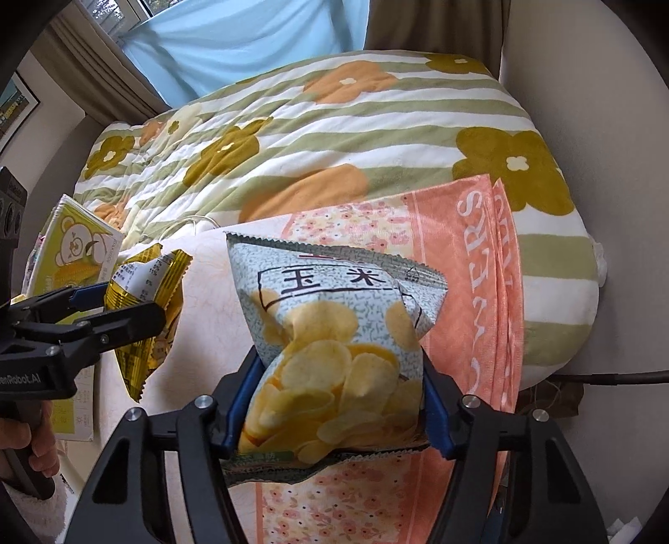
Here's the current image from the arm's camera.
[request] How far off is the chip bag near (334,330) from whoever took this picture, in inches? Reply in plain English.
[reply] Its depth is about 3.1 in.
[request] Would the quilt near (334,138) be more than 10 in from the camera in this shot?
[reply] Yes
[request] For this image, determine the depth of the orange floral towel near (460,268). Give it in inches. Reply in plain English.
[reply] Approximately 6.3 in.
